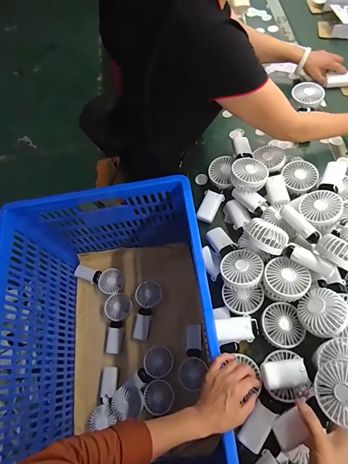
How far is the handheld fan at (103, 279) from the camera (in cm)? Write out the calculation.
Endpoints: (74, 275), (124, 280)
True span ≈ 18.0 cm
Span in the image = √((124 − 74)² + (280 − 275)²) = 50 px
Focal length ≈ 290 px
Distance from the camera = focal length × true span / span in the image = 290 × 18.0 / 50 = 104.4 cm
